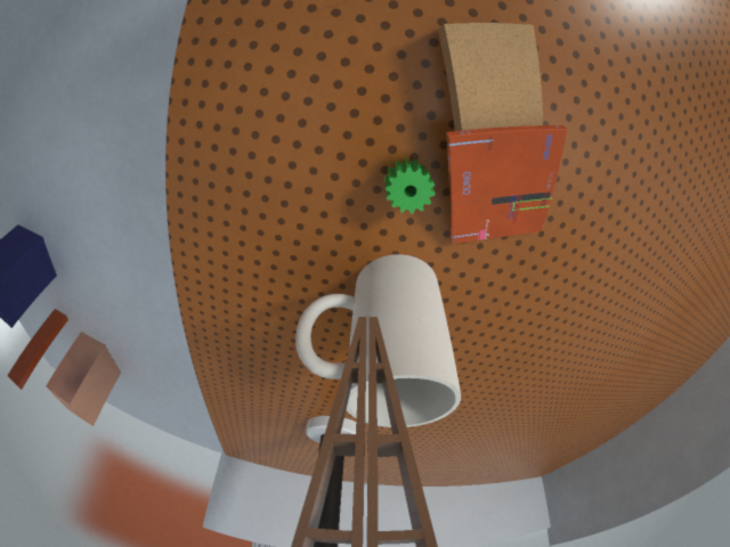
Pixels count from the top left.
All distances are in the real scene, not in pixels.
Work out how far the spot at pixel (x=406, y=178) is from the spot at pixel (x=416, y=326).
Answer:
about 0.087 m
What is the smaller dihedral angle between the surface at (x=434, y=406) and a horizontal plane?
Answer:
about 90°
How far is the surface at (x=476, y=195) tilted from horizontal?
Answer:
about 17°
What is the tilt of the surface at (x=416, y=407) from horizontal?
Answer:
about 90°
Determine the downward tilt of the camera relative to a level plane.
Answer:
about 53°
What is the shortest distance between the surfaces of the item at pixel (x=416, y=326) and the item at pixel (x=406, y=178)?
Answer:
about 0.045 m
